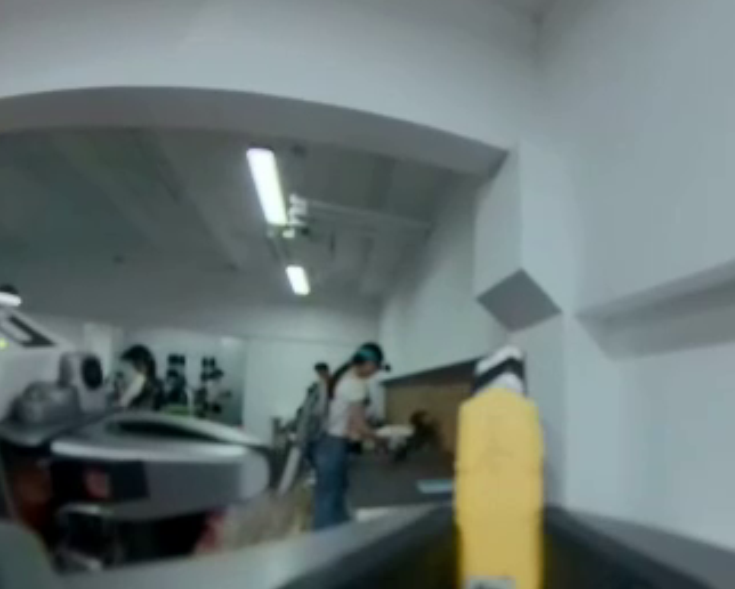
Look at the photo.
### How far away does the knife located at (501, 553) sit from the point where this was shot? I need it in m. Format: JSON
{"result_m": 0.09}

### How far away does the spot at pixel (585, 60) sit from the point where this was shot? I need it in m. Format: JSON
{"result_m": 0.96}

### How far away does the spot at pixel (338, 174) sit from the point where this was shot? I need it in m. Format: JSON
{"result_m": 3.62}

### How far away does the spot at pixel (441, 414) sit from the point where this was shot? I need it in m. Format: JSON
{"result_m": 3.08}

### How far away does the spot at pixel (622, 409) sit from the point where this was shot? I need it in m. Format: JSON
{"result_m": 0.80}

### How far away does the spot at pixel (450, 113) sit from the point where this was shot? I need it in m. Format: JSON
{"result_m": 1.14}

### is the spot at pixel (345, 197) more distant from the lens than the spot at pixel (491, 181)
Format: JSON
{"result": true}

